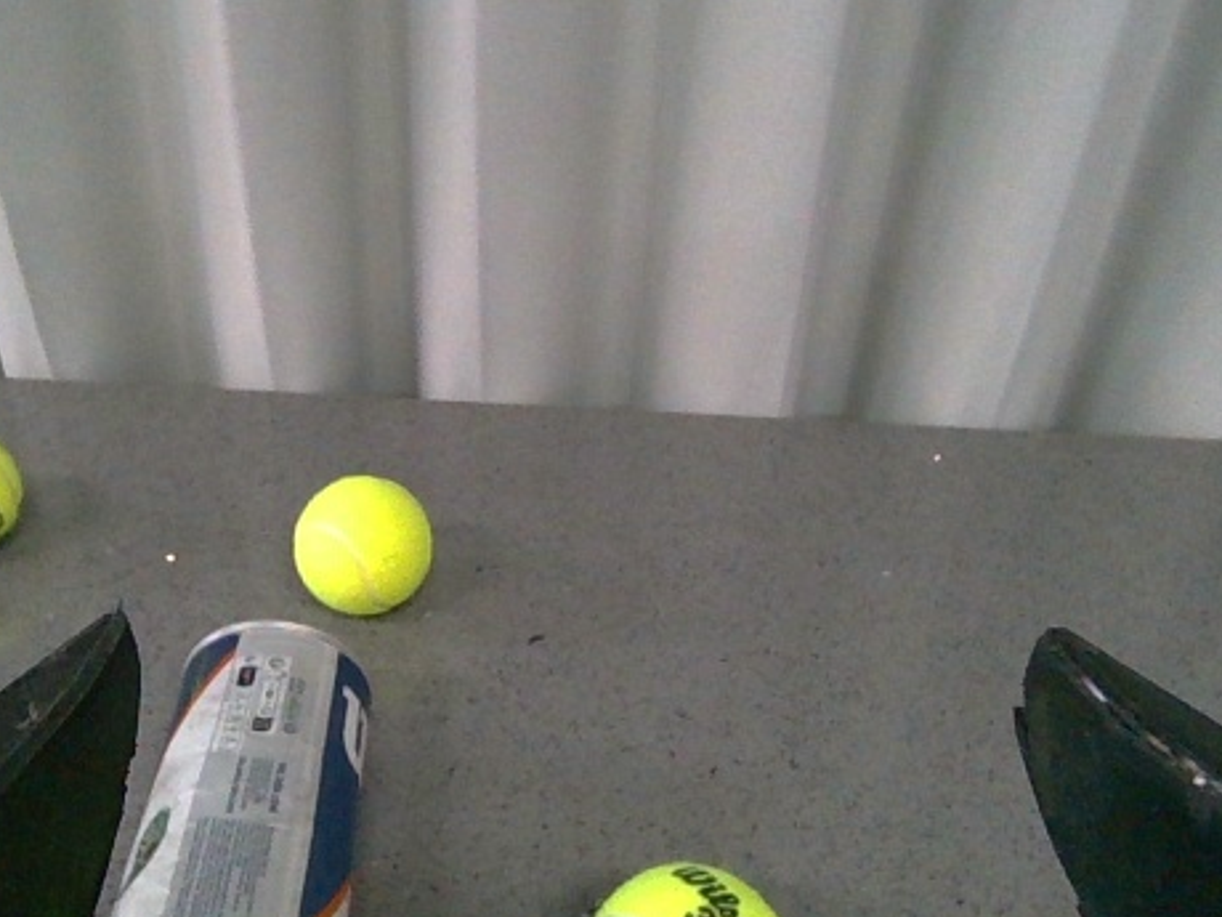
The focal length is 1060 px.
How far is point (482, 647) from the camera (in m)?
0.516
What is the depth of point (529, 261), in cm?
67.9
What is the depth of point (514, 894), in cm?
39.6
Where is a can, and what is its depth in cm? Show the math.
Location: (243, 857)
Opposite edges: (139, 823), (357, 854)
Size in the image = √((357 − 139)² + (854 − 823)²) = 220 px
True size ≈ 7.4 cm
Distance from the camera = focal length × true size ÷ size in the image = 1060 × 7.4 ÷ 220 = 35.7 cm
